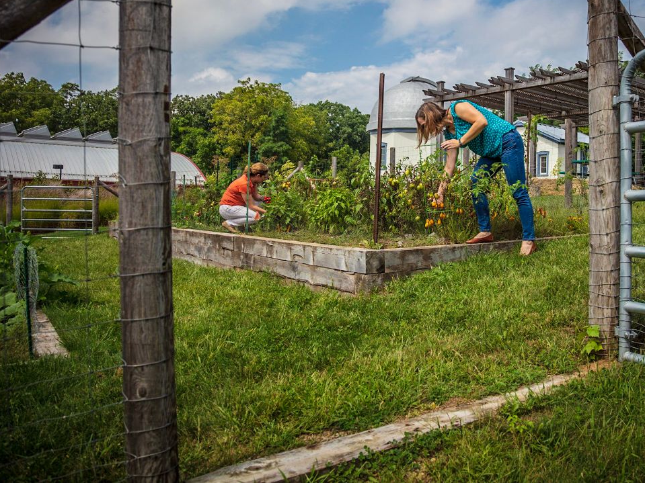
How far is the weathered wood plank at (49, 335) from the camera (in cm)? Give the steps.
Opposite edges: (37, 310), (63, 356)
Real size ≈ 36.8 cm
Size in pixels = sqrt((63 - 37)^2 + (356 - 310)^2) = 53 px
Focal length ≈ 510 px
Distance from the camera = focal length * real size / size in pixels = 510 * 36.8 / 53 = 354.1 cm
